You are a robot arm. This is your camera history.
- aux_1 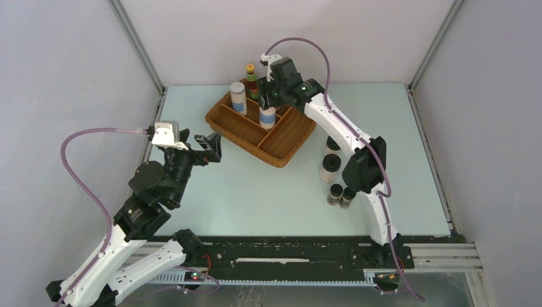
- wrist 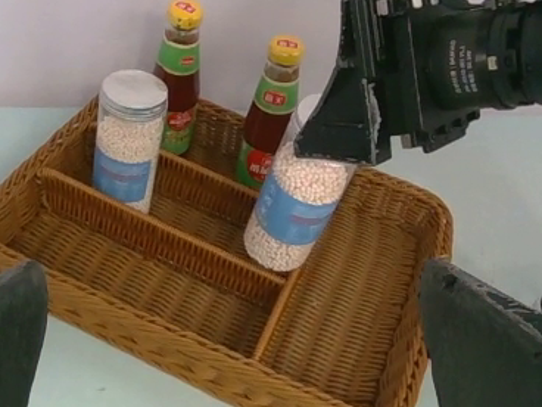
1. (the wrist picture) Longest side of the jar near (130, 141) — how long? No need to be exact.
At full length, the jar near (130, 141) measures close to 12 centimetres.
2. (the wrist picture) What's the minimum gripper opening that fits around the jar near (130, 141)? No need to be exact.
In reality, the jar near (130, 141) is 6 centimetres wide.
